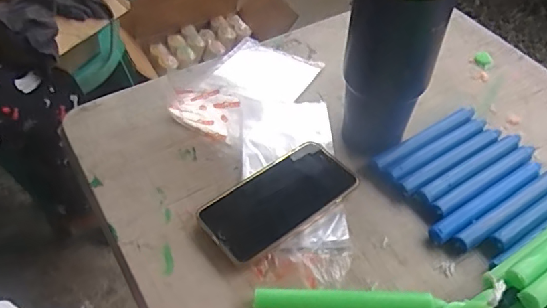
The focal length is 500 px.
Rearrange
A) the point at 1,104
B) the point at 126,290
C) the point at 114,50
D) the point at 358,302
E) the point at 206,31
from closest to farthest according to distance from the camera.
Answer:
the point at 358,302 < the point at 1,104 < the point at 114,50 < the point at 126,290 < the point at 206,31

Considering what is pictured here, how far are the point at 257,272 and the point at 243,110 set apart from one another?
0.185 meters

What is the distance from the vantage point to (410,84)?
0.474 metres

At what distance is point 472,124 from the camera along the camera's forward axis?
57.3cm

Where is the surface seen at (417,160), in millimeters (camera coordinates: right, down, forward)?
(154, 7, 533)

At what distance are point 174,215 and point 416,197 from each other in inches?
9.62

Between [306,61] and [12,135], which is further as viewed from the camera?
[12,135]

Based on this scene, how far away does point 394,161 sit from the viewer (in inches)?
20.95

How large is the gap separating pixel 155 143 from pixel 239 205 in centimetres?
13.6

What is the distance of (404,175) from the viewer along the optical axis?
0.520 meters

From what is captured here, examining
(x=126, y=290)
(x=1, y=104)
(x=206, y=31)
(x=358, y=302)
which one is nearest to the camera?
(x=358, y=302)

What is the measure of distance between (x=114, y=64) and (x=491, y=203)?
35.57 inches

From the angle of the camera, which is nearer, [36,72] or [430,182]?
[430,182]

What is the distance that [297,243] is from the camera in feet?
1.535

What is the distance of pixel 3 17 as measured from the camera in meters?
0.873

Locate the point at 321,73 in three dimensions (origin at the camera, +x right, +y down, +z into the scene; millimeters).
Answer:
(63, -104, 646)

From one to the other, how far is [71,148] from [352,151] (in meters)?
0.313

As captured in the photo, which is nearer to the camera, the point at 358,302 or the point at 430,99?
the point at 358,302

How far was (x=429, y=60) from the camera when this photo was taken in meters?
0.455

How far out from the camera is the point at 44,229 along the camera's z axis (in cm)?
123.5

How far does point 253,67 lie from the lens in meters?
0.642

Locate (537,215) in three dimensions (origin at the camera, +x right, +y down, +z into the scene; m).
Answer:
(0.261, 0.060, 0.493)

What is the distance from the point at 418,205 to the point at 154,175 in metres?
0.275
